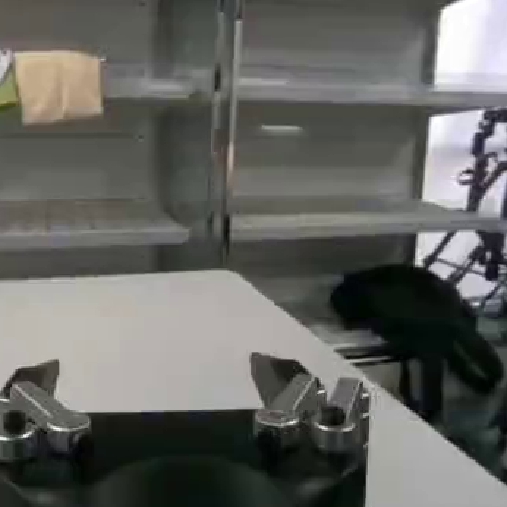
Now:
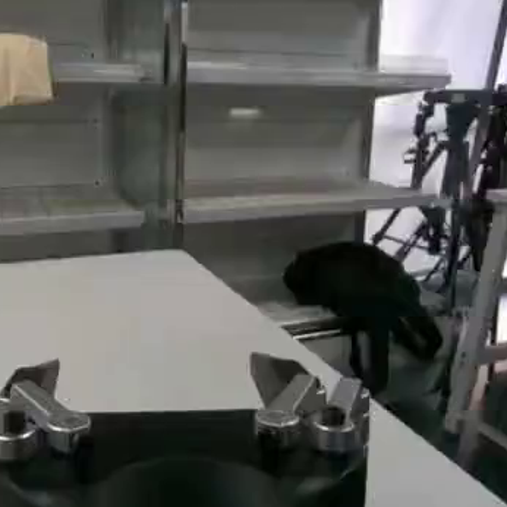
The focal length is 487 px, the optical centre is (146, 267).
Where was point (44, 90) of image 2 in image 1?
[94, 105]
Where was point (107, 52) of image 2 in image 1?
[158, 68]
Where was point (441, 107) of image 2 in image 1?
[503, 126]
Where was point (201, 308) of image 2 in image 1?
[252, 330]
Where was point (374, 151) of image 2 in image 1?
[428, 171]
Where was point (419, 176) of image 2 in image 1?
[477, 198]
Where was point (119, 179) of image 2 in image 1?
[164, 194]
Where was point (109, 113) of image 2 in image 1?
[156, 129]
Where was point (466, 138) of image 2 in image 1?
out of view
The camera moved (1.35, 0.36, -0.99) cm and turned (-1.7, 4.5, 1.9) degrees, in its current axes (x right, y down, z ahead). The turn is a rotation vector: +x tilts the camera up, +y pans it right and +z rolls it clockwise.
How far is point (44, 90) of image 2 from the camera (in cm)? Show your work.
In image 1: (94, 105)
Lens distortion: small
With the camera's turn undone = (94, 105) rotated by (1.7, -4.5, -1.9) degrees = (48, 89)
Shift in x = 48 - 44 = 4 px, too small to triangulate
Depth ≈ 112.3 cm
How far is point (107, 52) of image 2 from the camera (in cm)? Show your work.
In image 1: (158, 68)
Lens distortion: small
With the camera's turn undone = (158, 68) rotated by (1.7, -4.5, -1.9) degrees = (113, 51)
Shift in x = 113 - 107 = 6 px, too small to triangulate
Depth ≈ 149.3 cm
